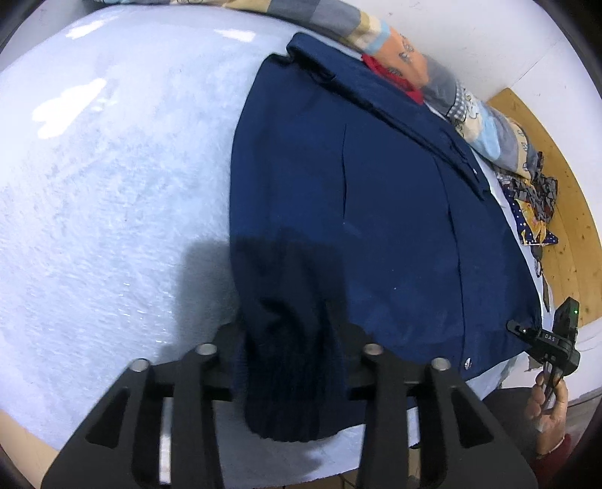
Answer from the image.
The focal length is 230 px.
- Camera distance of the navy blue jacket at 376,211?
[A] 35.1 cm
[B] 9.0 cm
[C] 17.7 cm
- C
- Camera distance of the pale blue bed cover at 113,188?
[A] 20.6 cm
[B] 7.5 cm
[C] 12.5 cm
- C
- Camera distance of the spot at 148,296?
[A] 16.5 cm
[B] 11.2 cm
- B
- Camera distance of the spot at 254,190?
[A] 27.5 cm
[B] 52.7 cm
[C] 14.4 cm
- C
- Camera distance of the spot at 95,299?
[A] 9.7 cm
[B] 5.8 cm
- A
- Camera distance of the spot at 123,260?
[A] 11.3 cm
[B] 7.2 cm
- A
